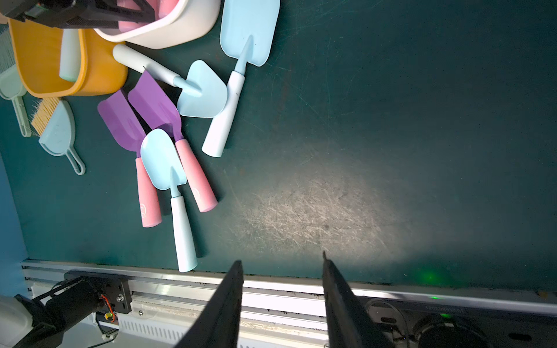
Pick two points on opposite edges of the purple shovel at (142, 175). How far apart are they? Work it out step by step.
True span ≈ 19.8 cm
Edges: (111, 95), (160, 221)
Apparent span = √((160 - 111)² + (221 - 95)²) = 135 px
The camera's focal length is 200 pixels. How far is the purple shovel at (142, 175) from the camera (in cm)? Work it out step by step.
Depth = focal length × true span / apparent span = 200 × 19.8 / 135 = 29.3 cm
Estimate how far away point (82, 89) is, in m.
0.272
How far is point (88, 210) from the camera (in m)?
0.389
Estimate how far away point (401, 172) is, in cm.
20.8
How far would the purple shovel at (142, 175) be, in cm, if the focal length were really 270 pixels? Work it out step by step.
Depth = focal length × true span / apparent span = 270 × 19.8 / 135 = 39.6 cm
